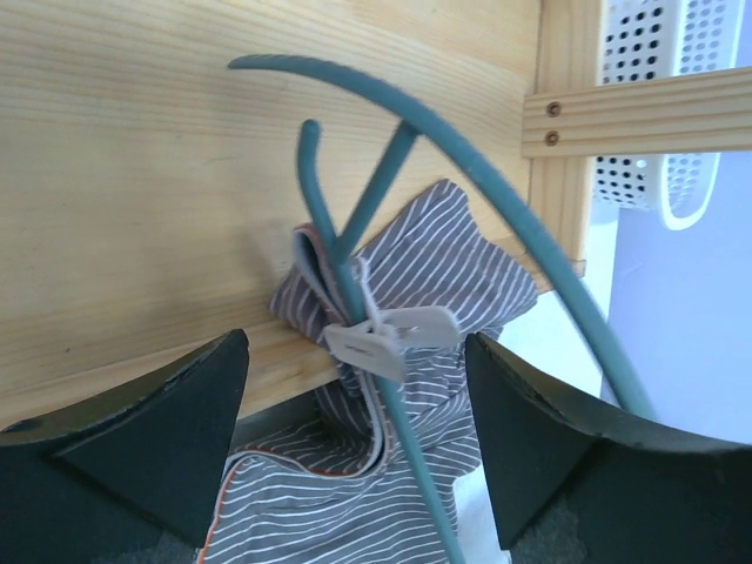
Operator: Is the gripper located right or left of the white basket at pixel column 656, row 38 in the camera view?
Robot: Left.
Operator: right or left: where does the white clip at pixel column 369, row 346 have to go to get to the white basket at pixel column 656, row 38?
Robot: Right.
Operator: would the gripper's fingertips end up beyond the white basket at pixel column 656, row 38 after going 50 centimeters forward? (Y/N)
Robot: Y.
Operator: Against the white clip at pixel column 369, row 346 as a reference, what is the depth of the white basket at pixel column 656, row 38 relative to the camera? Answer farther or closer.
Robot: Farther.
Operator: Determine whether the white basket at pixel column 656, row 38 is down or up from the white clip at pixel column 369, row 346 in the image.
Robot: Up.
